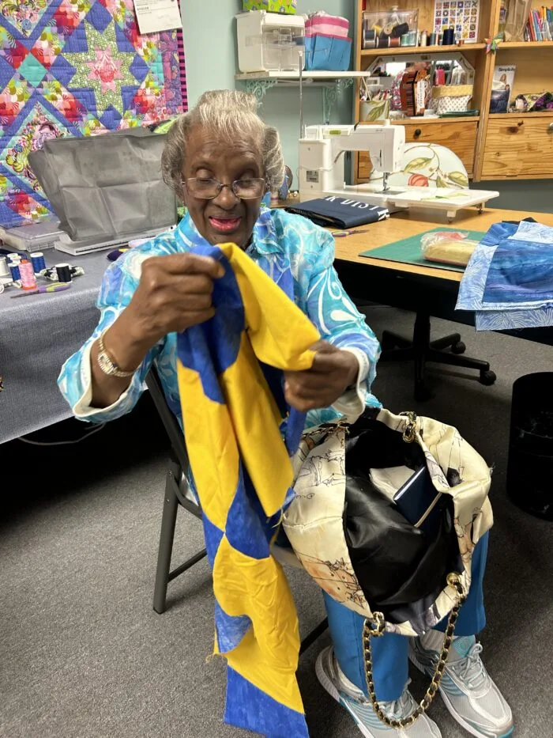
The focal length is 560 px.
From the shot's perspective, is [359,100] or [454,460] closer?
[454,460]

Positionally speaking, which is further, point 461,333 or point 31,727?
point 461,333

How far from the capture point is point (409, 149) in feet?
9.12

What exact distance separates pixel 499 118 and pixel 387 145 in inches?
62.1

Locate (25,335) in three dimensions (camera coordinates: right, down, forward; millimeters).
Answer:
(-648, -86, 1437)

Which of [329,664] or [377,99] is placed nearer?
[329,664]

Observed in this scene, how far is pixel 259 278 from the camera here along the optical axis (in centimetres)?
74

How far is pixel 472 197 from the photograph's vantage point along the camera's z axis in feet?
6.70

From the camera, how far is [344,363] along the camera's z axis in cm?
84

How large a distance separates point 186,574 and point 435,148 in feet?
7.45

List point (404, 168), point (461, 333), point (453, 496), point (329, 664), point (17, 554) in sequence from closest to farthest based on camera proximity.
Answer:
point (453, 496)
point (329, 664)
point (17, 554)
point (404, 168)
point (461, 333)

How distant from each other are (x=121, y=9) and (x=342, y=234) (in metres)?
1.33

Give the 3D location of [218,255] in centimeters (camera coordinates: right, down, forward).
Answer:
(-8, -15, 73)

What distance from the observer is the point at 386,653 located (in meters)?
1.01

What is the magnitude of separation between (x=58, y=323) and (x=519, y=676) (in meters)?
1.45

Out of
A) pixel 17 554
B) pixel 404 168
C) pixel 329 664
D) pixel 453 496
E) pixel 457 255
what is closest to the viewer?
pixel 453 496

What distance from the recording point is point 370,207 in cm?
215

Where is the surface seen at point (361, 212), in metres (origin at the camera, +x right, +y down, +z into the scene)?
(0.32, -0.59, 2.11)

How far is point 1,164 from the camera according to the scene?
6.75 ft

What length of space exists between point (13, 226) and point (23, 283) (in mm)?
713

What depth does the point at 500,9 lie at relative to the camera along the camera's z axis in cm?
319

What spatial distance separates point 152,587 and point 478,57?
343 centimetres

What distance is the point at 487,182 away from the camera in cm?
381
